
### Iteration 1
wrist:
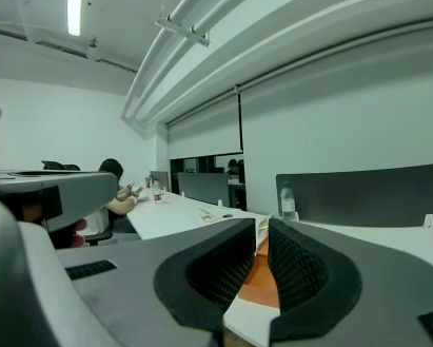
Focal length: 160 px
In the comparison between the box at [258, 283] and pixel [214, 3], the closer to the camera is the box at [258, 283].
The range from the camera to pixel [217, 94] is 1.58 m.

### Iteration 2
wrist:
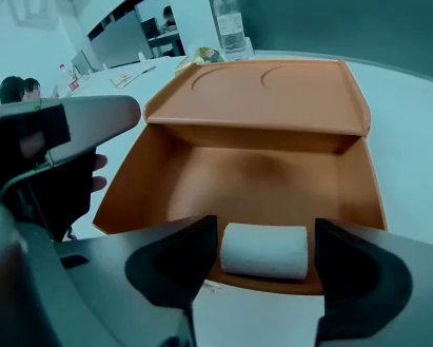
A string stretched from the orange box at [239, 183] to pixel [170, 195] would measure 0.09 m.

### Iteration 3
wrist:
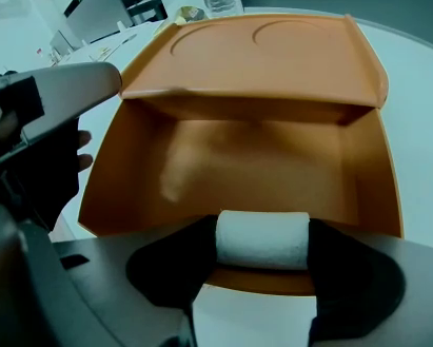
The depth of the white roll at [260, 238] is 0.09 m.
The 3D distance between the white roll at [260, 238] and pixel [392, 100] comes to 0.24 m.
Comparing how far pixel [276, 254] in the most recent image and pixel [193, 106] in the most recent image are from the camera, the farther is pixel [193, 106] in the most recent image.

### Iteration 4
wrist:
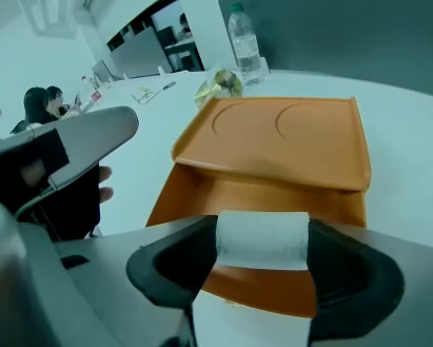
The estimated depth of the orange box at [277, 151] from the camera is 0.18 m.
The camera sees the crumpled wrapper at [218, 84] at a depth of 0.34 m.
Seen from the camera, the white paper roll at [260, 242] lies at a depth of 0.09 m.
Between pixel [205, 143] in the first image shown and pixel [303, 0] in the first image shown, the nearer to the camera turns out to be pixel [303, 0] in the first image shown.
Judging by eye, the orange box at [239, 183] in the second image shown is 0.19 m from the camera.
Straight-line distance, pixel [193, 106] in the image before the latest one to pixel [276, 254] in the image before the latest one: 0.15 m.
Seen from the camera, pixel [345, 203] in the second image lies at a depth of 0.13 m.
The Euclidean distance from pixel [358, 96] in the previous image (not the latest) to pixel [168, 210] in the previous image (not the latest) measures 0.20 m.
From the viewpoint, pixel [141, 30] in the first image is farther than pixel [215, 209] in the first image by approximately 0.82 m.
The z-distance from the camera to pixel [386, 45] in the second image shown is 0.16 m.
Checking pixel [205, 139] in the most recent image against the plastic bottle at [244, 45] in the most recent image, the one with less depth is pixel [205, 139] in the most recent image.
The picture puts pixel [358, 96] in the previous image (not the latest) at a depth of 0.07 m.
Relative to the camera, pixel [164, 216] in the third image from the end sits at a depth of 0.20 m.
